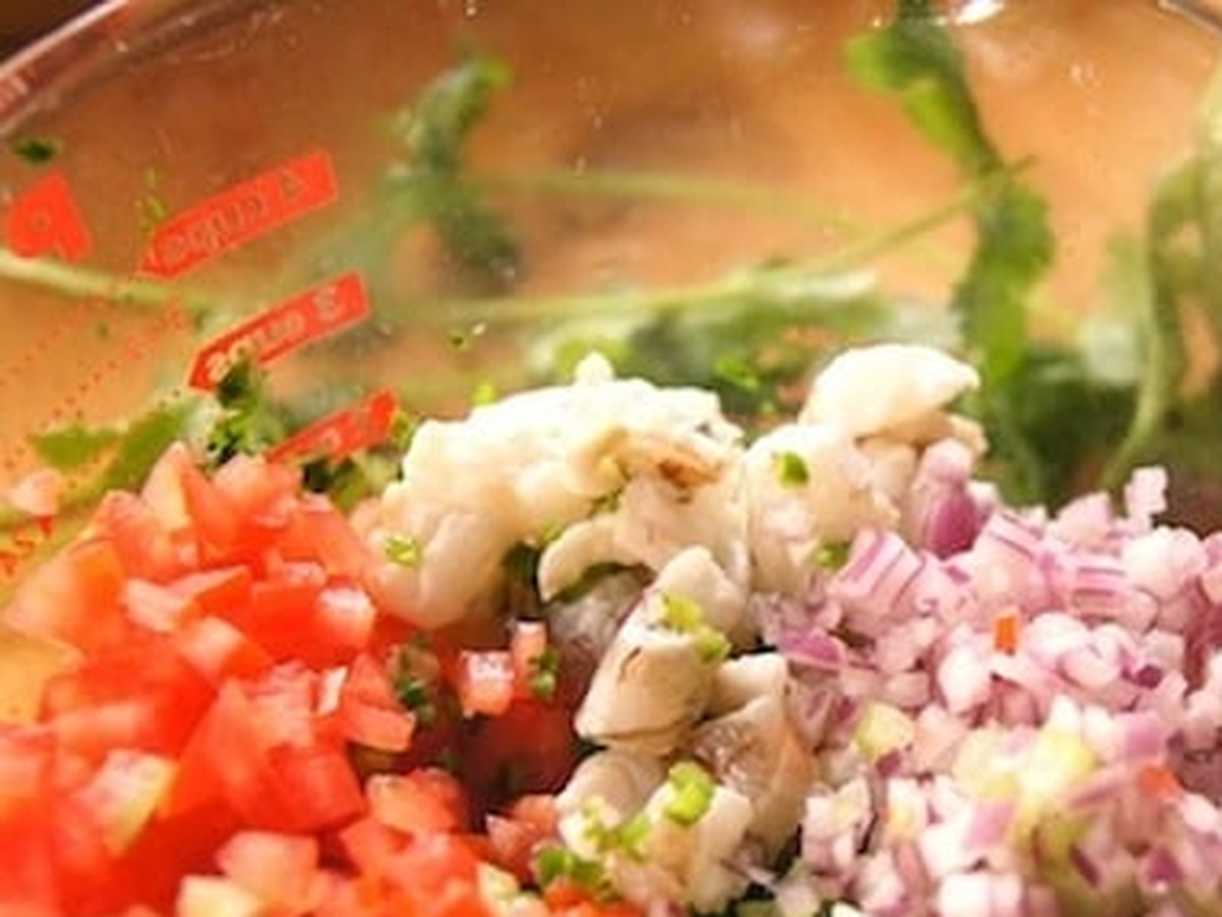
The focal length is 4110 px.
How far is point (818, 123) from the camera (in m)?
0.515
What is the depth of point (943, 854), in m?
0.433
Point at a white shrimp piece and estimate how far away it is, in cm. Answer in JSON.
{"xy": [551, 490], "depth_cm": 47.5}
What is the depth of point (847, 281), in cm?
52.9
